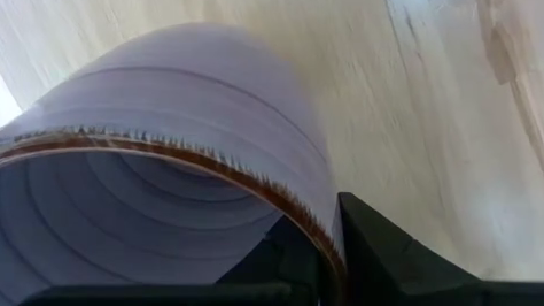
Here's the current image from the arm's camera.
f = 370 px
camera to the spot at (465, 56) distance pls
The depth is 8.0in.

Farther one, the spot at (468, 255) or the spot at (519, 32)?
The spot at (468, 255), I'd say.

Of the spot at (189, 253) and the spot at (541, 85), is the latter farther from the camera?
Yes.

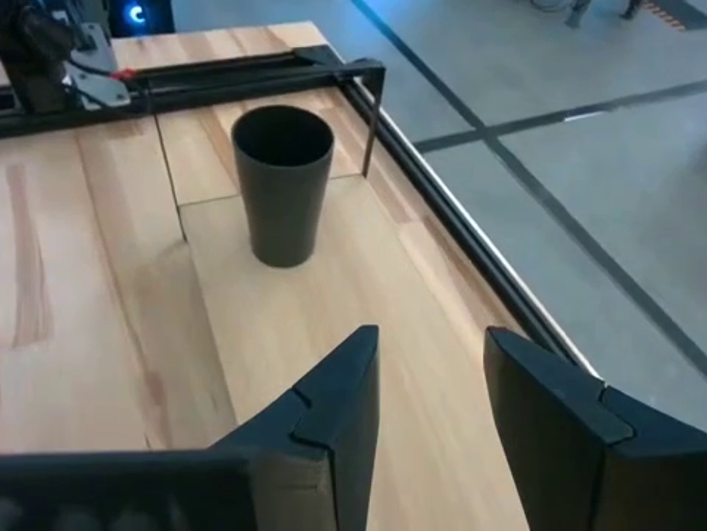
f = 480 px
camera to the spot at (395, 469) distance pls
The depth is 14.6in.

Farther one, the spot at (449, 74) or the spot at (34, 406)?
The spot at (449, 74), I'd say.

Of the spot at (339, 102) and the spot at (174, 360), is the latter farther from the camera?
No.

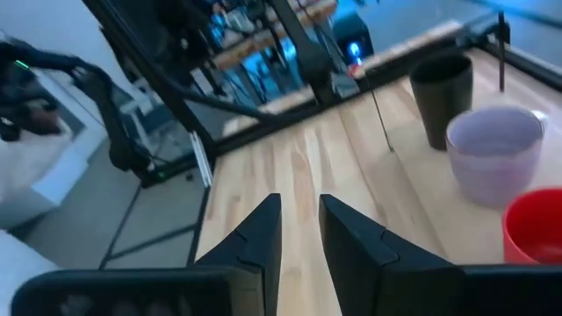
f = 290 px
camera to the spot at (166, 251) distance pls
The depth is 75.3in.

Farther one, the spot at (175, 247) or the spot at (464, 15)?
The spot at (464, 15), I'd say.

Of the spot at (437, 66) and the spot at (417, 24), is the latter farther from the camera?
Yes.

